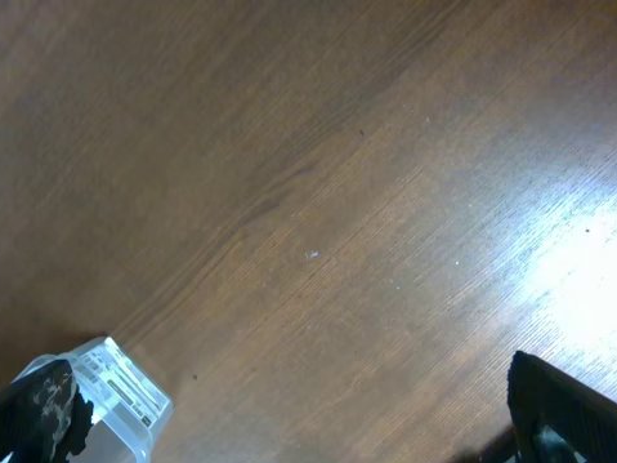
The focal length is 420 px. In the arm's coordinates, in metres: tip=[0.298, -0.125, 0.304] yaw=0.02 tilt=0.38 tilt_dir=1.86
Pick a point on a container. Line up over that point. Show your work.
Container: pixel (119, 386)
Where the gripper would land: (312, 246)
Offset right in the image ≈ -0.176 m
Offset up in the image ≈ -0.126 m
Image right, in the arm's axes = (cos(yaw), sin(yaw)) = (cos(0.02), sin(0.02)) = (1.000, 0.020)
Image up, in the arm's axes = (-sin(yaw), cos(yaw)) = (-0.020, 1.000)
Move = offset right · image right + offset up · image up = -0.176 · (1.000, 0.020) + (-0.126) · (-0.020, 1.000) = (-0.173, -0.130) m
New position = tip + move = (0.298, -0.125) + (-0.173, -0.130) = (0.125, -0.255) m
Distance to move = √((-0.173)² + (-0.130)²) = 0.216 m
Lined up already (within 0.02 m)? 0.216 ≥ 0.02, so no
